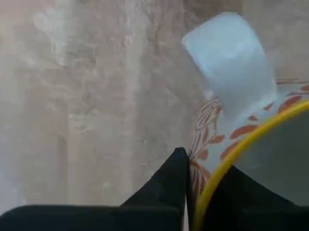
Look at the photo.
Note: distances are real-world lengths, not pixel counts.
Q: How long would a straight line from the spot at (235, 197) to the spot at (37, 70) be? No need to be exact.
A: 17 cm
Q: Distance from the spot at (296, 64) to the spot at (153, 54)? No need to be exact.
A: 10 cm
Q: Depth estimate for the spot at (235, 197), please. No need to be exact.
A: 6 cm
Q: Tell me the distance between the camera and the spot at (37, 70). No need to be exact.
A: 18 cm
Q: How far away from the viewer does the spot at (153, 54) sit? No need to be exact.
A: 17 cm
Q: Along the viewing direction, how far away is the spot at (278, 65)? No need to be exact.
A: 16 cm
